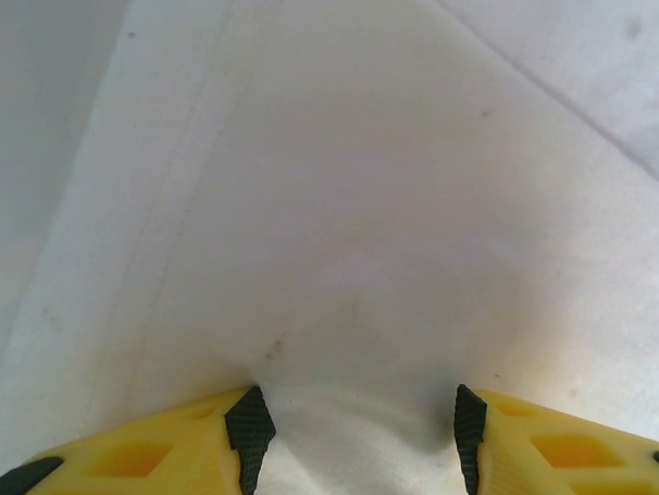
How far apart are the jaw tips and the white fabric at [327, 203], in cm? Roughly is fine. roughly 5 centimeters
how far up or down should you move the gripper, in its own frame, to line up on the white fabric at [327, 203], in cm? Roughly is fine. up 4 centimeters
